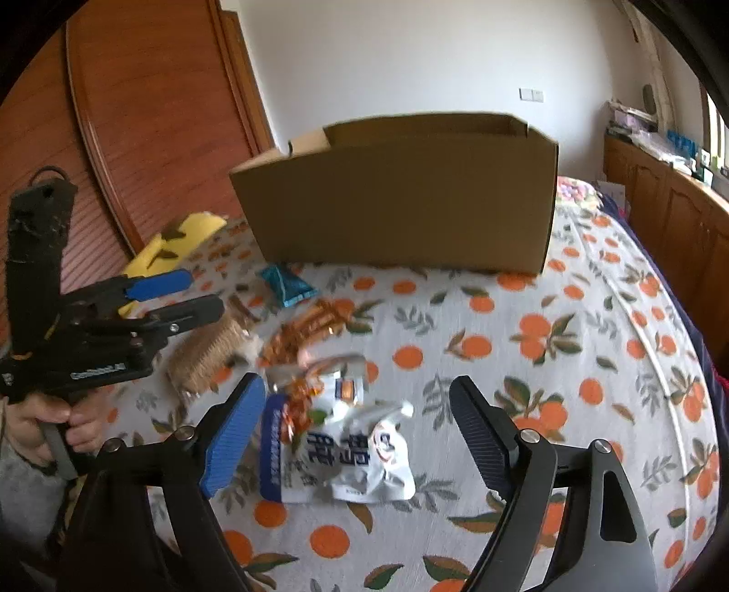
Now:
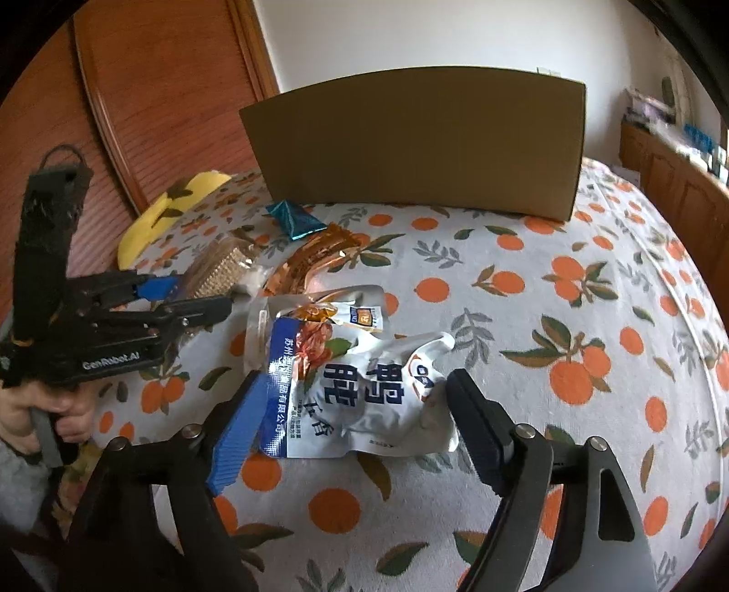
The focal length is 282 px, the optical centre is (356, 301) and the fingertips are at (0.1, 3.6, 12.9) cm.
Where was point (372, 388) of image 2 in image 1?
[345, 454]
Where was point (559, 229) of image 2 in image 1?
[531, 283]
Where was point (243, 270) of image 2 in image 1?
[241, 340]
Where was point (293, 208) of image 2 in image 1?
[284, 274]
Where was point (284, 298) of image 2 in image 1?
[279, 368]
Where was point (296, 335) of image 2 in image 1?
[283, 406]
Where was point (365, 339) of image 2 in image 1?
[339, 408]
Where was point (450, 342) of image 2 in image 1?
[409, 411]
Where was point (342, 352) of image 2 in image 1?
[320, 421]
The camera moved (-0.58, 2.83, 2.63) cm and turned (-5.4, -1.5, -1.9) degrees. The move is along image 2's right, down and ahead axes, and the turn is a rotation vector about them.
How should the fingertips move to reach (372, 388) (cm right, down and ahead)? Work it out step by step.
Match in image 1: (345, 454)
Lens distortion: too large to triangulate
Depth ≈ 10.6 cm
Right of the camera = (x − centre x) × depth / focal length = (372 − 356) × 10.6 / 282 = 0.6 cm
Down from the camera = (y − centre y) × depth / focal length = (388 − 301) × 10.6 / 282 = 3.3 cm
Offset = (right, down, depth) − fingertips = (0.6, 3.3, 10.6) − (0.1, 3.6, 12.9) = (0.5, -0.3, -2.3) cm
If I closed now, would that point be between the fingertips? yes
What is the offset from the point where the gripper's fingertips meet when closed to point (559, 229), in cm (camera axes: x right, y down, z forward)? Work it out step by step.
Match in image 1: (531, 283)
Lens distortion: too large to triangulate
Depth ≈ 17.8 cm
Right of the camera ≈ 16.4 cm
Down from the camera ≈ -5.8 cm
Offset = (right, down, depth) − fingertips = (16.4, -5.8, 17.8) − (0.1, 3.6, 12.9) = (16.3, -9.4, 4.9) cm
If I closed now, would that point be between the fingertips? no
